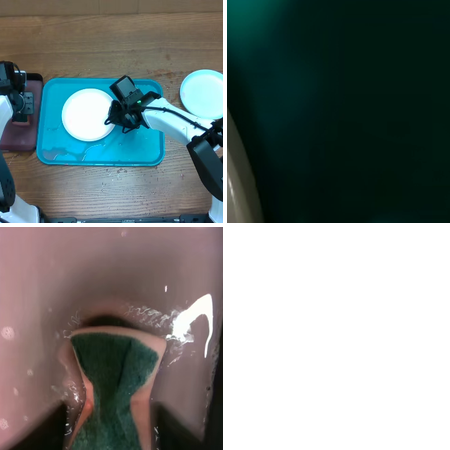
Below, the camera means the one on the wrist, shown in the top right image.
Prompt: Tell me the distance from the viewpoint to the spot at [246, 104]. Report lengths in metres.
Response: 0.092 metres

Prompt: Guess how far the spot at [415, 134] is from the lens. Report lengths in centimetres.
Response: 8.7 centimetres

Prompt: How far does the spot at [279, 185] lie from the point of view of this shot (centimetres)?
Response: 9.6 centimetres

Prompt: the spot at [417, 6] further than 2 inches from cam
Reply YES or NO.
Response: YES

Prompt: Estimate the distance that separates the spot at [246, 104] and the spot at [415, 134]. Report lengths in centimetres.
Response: 3.4 centimetres

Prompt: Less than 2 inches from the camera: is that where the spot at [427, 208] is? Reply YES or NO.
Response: NO

